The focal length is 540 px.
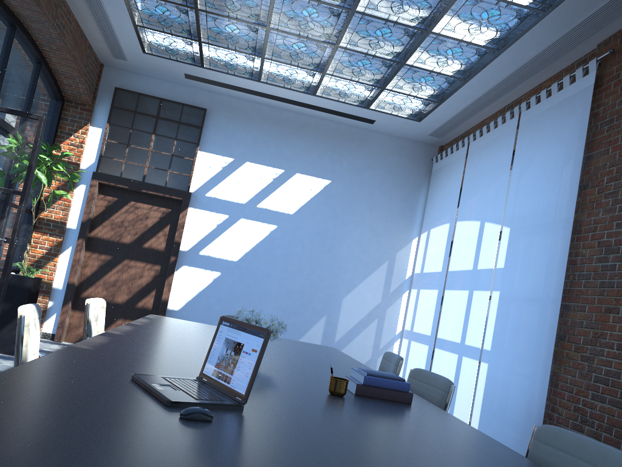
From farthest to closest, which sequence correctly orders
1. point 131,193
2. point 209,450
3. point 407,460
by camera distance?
point 131,193, point 407,460, point 209,450

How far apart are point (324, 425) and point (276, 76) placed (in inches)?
237

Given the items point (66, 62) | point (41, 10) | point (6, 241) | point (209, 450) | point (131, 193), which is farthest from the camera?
point (131, 193)

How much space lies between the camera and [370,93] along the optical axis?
23.1 ft

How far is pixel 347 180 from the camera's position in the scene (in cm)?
829

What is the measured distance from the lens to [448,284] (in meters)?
6.91

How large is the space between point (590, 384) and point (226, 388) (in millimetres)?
3299

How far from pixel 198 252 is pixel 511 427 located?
4858mm

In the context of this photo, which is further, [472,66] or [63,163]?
[63,163]

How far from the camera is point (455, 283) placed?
6.72 m

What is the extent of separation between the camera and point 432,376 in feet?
10.9

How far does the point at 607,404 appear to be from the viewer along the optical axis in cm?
389

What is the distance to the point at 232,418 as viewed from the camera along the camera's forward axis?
168 cm

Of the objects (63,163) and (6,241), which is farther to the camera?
(63,163)

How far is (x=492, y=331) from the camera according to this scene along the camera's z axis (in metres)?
5.56

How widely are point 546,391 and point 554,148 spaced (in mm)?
2272

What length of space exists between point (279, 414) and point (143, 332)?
1.89 metres

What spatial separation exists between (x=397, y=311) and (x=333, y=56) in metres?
3.94

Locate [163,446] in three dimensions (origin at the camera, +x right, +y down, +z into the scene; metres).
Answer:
(-0.35, 0.46, 1.28)

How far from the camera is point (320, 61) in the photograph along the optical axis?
6.39 metres

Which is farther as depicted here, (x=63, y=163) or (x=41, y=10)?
(x=63, y=163)

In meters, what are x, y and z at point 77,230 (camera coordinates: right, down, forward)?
(-3.32, -0.35, 7.64)

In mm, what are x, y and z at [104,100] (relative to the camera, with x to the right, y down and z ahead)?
(-2996, -2243, 7796)
